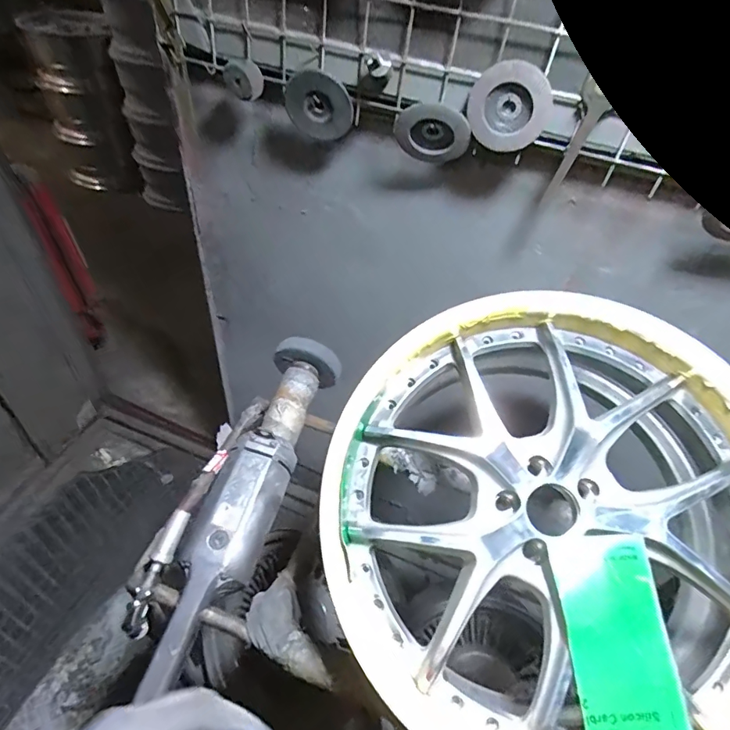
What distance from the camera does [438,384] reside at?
2.312 ft

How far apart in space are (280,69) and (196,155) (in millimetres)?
225

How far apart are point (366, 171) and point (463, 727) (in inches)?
28.05

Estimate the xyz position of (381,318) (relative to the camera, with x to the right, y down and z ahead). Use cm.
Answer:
(3.3, -9.1, 91.9)

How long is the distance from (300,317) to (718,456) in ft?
2.36

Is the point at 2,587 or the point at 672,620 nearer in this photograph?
the point at 672,620

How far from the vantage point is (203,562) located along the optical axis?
1.854 ft

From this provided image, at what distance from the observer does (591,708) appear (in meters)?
0.43

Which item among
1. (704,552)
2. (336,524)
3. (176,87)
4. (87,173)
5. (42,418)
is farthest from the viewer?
(87,173)

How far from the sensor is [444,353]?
61.2cm

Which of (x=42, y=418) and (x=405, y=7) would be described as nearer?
(x=405, y=7)

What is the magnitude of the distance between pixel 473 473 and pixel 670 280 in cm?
42.2

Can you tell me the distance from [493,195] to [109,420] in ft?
4.38

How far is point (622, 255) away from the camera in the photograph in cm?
68.2

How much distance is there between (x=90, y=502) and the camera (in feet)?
4.37

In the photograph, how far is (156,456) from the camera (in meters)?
1.44

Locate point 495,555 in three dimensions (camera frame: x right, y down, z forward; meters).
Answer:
(0.138, 0.201, 0.498)

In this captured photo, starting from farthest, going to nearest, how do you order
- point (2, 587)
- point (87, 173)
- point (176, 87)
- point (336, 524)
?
point (87, 173) > point (2, 587) > point (176, 87) > point (336, 524)

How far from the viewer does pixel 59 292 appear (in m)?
1.28

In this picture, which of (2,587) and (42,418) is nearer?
(2,587)

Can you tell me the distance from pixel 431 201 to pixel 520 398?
1.245 feet

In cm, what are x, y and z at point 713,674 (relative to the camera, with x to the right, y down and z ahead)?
(35.0, 31.1, 47.4)

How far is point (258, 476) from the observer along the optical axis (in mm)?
628
